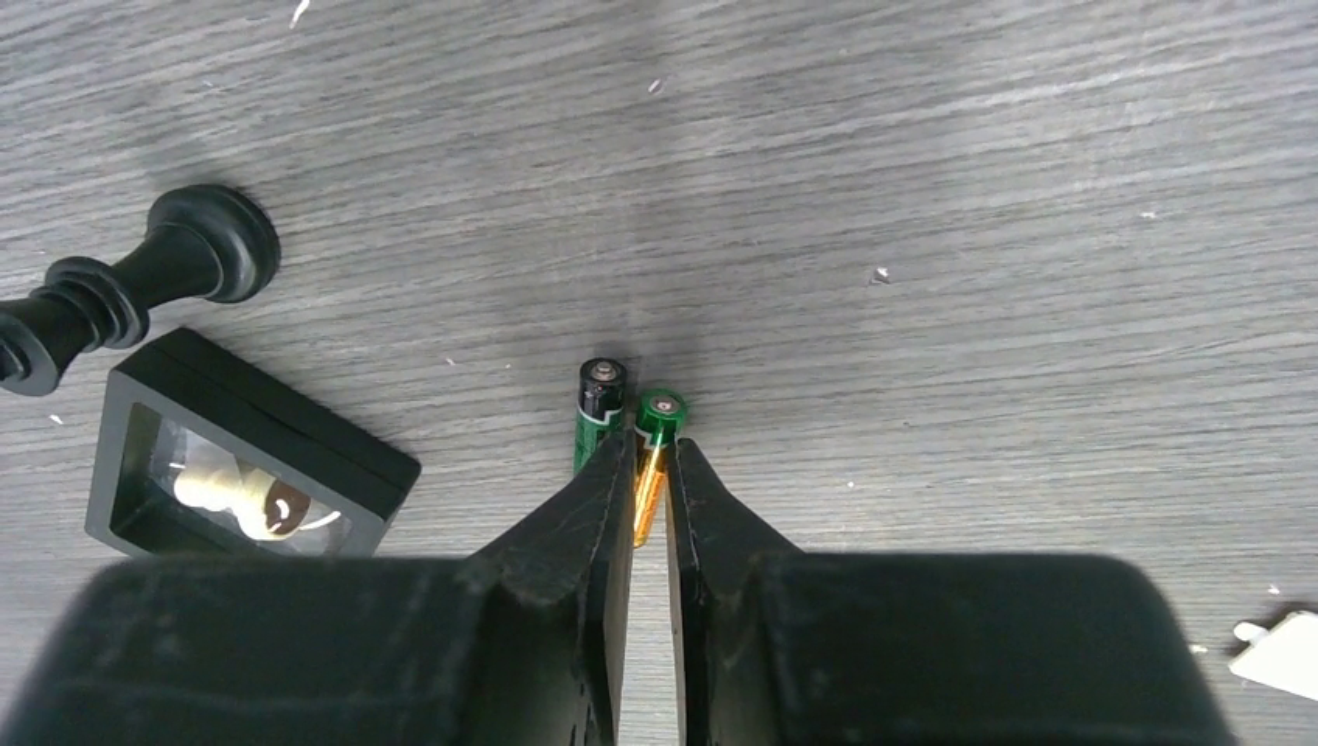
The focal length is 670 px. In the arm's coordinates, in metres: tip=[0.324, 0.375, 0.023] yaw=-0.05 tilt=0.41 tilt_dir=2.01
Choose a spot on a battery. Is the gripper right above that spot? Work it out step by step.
Battery: at (602, 387)
Spot straight below the gripper: (649, 449)
Offset right in the picture ≈ -0.010 m
Offset up in the picture ≈ 0.016 m
Picture right, in the arm's axes = (cos(yaw), sin(yaw)) = (cos(-0.05), sin(-0.05)) = (0.999, -0.050)
Picture up, in the arm's axes = (-sin(yaw), cos(yaw)) = (0.050, 0.999)
Move = offset right * picture right + offset up * picture up = -0.010 * (0.999, -0.050) + 0.016 * (0.050, 0.999) = (-0.009, 0.016) m
New position = tip + move = (0.324, 0.375) + (-0.009, 0.016) = (0.315, 0.391) m
Length of the move = sqrt((-0.009)^2 + 0.016^2) = 0.018 m
Lined up (within 0.02 m)? 0.018 < 0.02, so yes
